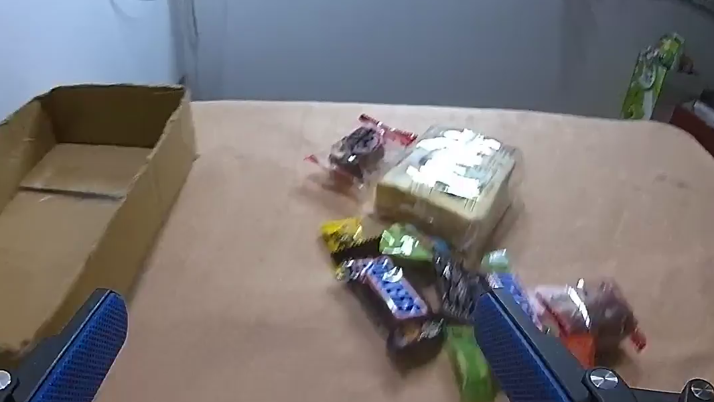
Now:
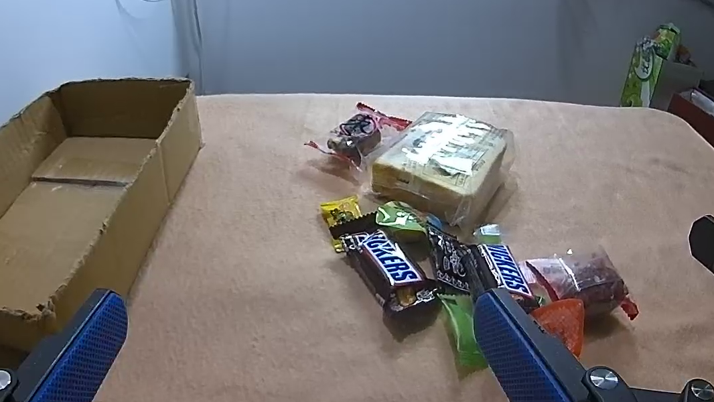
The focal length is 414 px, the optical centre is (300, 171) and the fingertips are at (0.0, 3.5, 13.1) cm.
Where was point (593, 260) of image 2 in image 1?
[603, 291]
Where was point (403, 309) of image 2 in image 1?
[408, 344]
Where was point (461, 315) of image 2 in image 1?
[467, 348]
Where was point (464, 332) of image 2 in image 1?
[470, 365]
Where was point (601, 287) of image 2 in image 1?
[611, 320]
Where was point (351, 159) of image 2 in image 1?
[354, 175]
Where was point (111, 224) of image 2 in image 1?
[101, 241]
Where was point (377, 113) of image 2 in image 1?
[381, 126]
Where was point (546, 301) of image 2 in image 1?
[555, 333]
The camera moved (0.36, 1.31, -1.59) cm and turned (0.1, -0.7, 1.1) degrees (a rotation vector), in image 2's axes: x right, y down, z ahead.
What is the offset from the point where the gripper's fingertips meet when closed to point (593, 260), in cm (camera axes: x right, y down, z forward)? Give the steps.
Match in image 1: (603, 291)
Lens distortion: too large to triangulate
Depth by eye ≈ 20.0 cm
Right of the camera ≈ 17.7 cm
Down from the camera ≈ 5.4 cm
From the fingertips = (right, down, depth) - fingertips = (17.7, 5.4, 20.0) - (0.0, 3.5, 13.1) = (17.7, 1.9, 6.9) cm
If I closed now, would that point be between the fingertips? no
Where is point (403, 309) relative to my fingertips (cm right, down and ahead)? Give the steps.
Match in image 1: (408, 344)
Lens distortion: too large to triangulate
Depth by eye ≈ 21.8 cm
Right of the camera ≈ 5.8 cm
Down from the camera ≈ 7.7 cm
From the fingertips = (right, down, depth) - fingertips = (5.8, 7.7, 21.8) - (0.0, 3.5, 13.1) = (5.8, 4.2, 8.7) cm
If I closed now, would that point be between the fingertips? no
